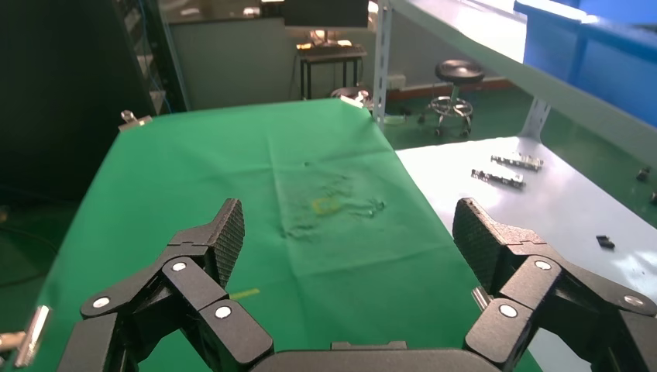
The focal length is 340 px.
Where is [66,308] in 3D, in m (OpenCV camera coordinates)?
(-0.335, 0.151, 0.423)

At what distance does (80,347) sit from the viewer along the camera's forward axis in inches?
2.83

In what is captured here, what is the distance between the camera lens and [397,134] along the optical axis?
2.378 m

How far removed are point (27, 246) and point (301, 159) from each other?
1.680 m

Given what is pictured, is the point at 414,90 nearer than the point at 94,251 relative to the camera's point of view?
No

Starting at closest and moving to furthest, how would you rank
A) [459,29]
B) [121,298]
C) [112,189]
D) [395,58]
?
1. [121,298]
2. [459,29]
3. [112,189]
4. [395,58]

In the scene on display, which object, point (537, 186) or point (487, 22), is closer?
point (487, 22)

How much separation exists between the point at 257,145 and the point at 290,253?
308 millimetres

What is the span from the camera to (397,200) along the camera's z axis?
586mm

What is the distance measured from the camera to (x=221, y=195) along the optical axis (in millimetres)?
595

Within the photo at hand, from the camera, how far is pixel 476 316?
1.373ft

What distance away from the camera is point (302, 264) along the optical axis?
48.0cm

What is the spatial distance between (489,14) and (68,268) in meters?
0.704

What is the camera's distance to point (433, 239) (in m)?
0.515

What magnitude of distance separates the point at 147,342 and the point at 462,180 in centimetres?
74.4

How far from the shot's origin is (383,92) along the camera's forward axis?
0.787 meters

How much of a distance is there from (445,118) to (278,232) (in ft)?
7.562

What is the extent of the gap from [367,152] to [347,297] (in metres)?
0.345

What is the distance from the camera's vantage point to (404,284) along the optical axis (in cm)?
45.4

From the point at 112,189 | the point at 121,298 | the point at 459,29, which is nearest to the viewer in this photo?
the point at 121,298

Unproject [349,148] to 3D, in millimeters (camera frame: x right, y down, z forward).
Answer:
(38, -87, 710)

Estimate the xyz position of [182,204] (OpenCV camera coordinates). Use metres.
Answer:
(-0.253, 0.025, 0.575)
